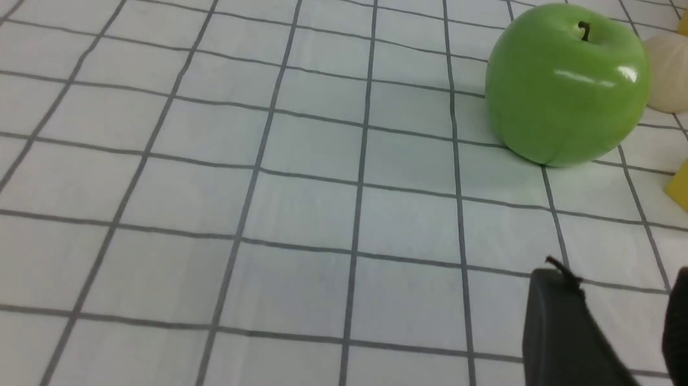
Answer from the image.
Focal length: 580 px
Quick check: width of the green apple (cm)? No need to be exact.

8 centimeters

How far does the camera sit from the green apple (cm)? No need to be exact.

26 centimeters

